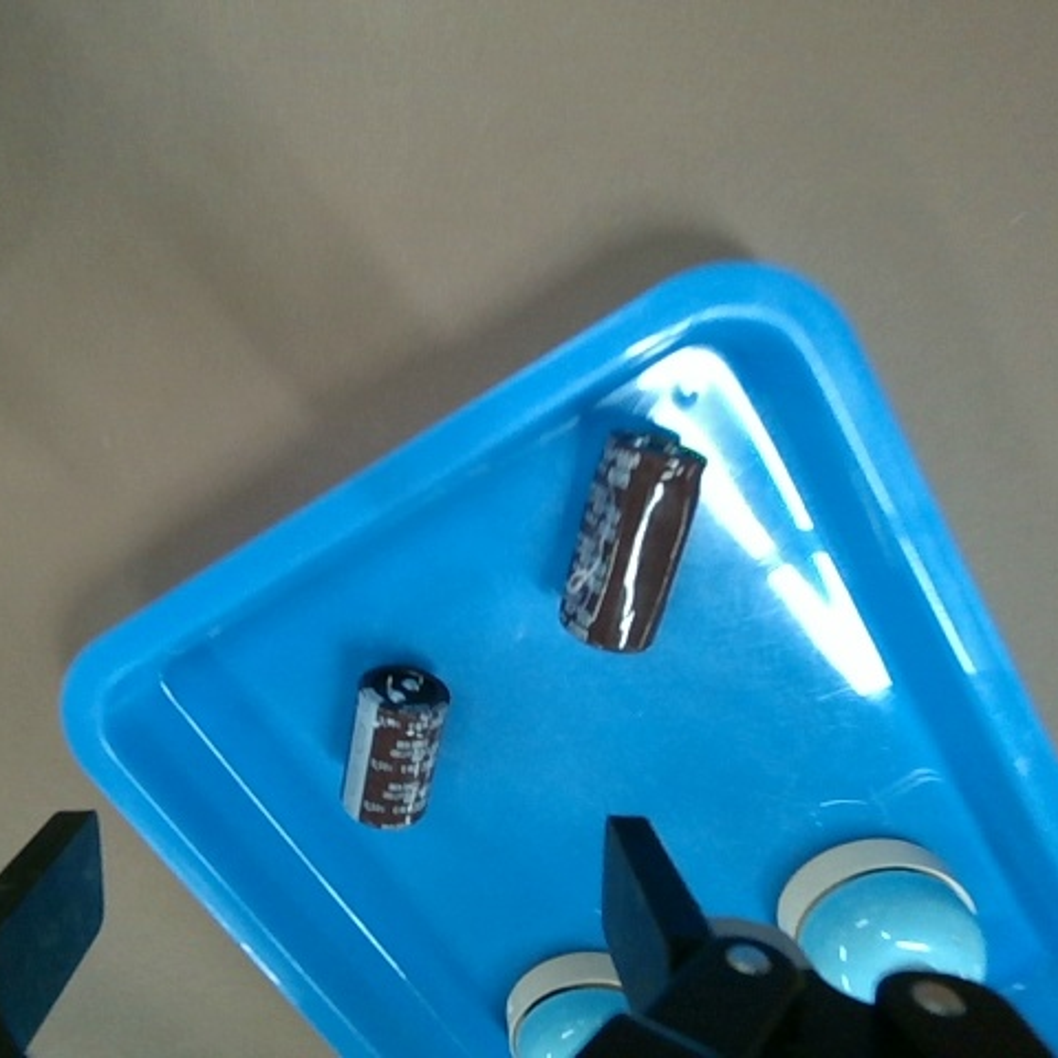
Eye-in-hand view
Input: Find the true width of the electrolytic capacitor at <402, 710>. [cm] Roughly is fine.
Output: 3 cm
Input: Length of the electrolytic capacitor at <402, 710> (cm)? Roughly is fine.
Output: 5 cm
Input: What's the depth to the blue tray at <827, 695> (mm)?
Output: 286 mm
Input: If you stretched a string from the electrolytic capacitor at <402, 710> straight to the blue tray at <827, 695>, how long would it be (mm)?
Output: 145 mm
